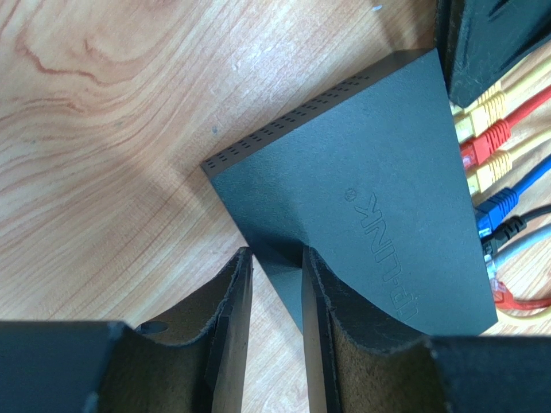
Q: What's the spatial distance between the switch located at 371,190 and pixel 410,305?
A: roughly 65 mm
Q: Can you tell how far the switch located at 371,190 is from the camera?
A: roughly 151 mm
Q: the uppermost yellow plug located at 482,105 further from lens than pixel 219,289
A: yes
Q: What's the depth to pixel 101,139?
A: roughly 136 mm
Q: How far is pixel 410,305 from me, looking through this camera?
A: roughly 177 mm
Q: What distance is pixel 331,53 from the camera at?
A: roughly 153 mm
